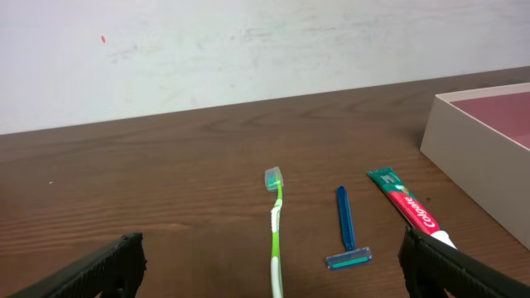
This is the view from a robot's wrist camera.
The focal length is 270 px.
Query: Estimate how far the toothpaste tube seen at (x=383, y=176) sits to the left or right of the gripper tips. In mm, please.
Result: 153 mm right
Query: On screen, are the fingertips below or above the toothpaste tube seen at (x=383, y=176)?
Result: below
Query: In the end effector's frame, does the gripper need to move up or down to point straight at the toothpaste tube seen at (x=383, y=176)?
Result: down
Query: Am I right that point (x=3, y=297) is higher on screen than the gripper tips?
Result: nope
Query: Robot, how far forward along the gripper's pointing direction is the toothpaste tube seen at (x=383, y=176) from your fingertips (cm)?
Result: 23.0 cm
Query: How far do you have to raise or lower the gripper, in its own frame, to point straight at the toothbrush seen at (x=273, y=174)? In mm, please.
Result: 123 mm down
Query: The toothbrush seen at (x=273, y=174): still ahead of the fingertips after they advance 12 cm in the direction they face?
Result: yep
